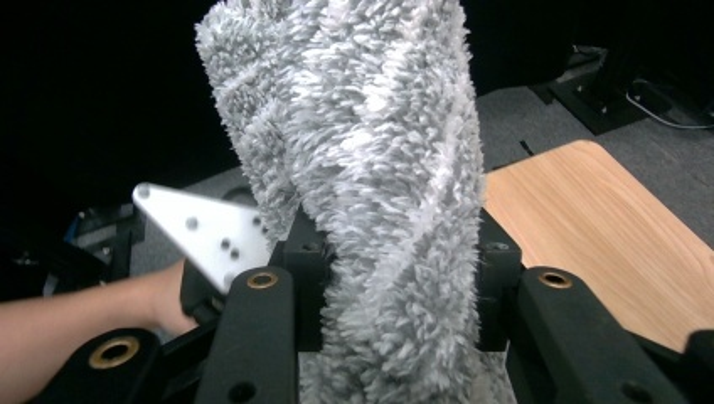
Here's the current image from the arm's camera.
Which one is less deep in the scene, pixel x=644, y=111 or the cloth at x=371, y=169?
The cloth at x=371, y=169.
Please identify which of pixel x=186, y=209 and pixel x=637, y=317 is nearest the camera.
Pixel x=186, y=209.
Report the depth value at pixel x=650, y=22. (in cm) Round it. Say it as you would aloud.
One hundred thirteen centimetres.
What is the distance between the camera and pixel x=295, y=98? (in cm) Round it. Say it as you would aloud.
Eight centimetres.
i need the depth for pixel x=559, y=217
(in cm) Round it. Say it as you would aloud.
Forty-seven centimetres.
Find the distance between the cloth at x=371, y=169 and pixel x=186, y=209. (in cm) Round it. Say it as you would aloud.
Fifteen centimetres.
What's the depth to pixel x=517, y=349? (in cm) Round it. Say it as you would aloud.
Seven centimetres.
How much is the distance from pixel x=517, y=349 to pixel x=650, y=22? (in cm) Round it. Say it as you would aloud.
One hundred fifty centimetres.
